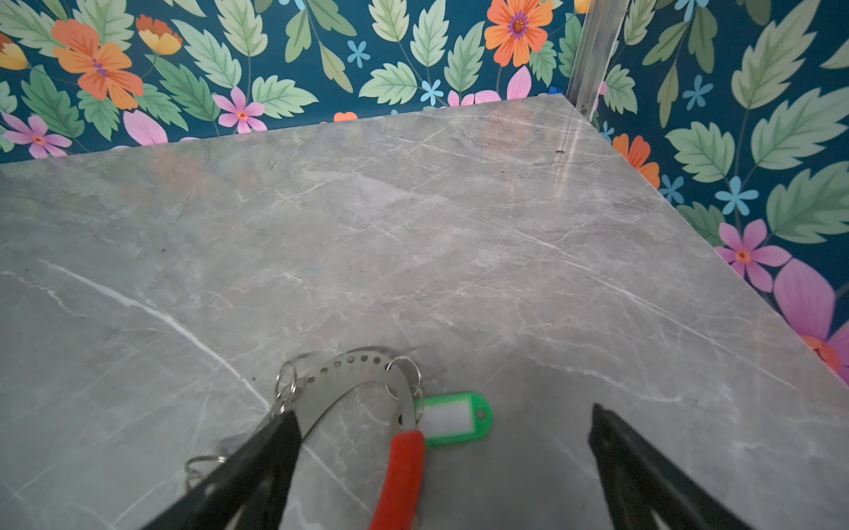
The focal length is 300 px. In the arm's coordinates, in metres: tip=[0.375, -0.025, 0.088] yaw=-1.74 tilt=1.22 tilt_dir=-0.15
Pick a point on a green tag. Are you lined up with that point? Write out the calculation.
Green tag: at (458, 414)
Going straight down, the gripper lands at: (450, 472)
Error right in the picture: about 0.005 m
Error up in the picture: about 0.024 m
Picture right, in the arm's axes = (cos(yaw), sin(yaw)) = (cos(-1.74), sin(-1.74)) = (-0.168, -0.986)
Picture up, in the arm's axes = (-sin(yaw), cos(yaw)) = (0.986, -0.168)
Move = error right * picture right + error up * picture up = 0.005 * (-0.168, -0.986) + 0.024 * (0.986, -0.168) = (0.023, -0.009) m
Target = tip + move = (0.375, -0.025) + (0.023, -0.009) = (0.398, -0.034) m
Distance to move = sqrt(0.023^2 + (-0.009)^2) = 0.025 m
Lined up (within 0.02 m)? 0.025 >= 0.02, so no
